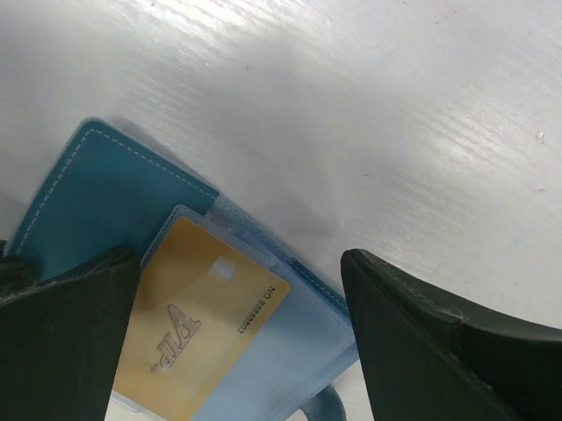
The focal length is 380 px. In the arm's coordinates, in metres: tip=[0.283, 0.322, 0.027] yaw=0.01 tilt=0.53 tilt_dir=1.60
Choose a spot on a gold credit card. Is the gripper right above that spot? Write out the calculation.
Gold credit card: pixel (197, 325)
Spot straight below the gripper: (239, 255)
Error right in the image ≈ -0.017 m
Error up in the image ≈ -0.031 m
Image right, in the arm's axes = (cos(yaw), sin(yaw)) = (cos(0.01), sin(0.01)) = (1.000, 0.010)
Image up, in the arm's axes = (-sin(yaw), cos(yaw)) = (-0.010, 1.000)
Move = error right * image right + error up * image up = -0.017 * (1.000, 0.010) + (-0.031) * (-0.010, 1.000) = (-0.017, -0.031) m
Goal = tip + move = (0.283, 0.322) + (-0.017, -0.031) = (0.266, 0.291) m
Distance to move = sqrt((-0.017)^2 + (-0.031)^2) = 0.035 m
Lined up (within 0.02 m)? 0.035 >= 0.02, so no
